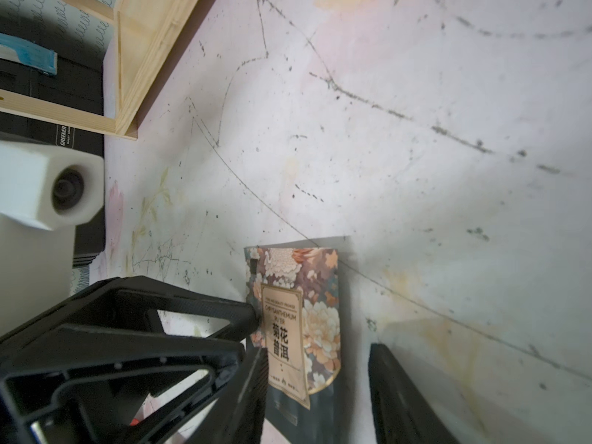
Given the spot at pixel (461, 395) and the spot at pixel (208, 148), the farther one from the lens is the spot at pixel (208, 148).
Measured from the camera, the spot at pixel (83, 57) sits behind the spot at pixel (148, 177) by 20.7 centimeters.
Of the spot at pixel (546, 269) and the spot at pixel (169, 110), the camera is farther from the spot at pixel (169, 110).
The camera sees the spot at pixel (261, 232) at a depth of 15.3 centimeters.
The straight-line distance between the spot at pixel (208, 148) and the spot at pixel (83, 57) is 53.6 centimeters.
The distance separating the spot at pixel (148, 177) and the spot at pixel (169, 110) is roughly 8.9 centimeters.
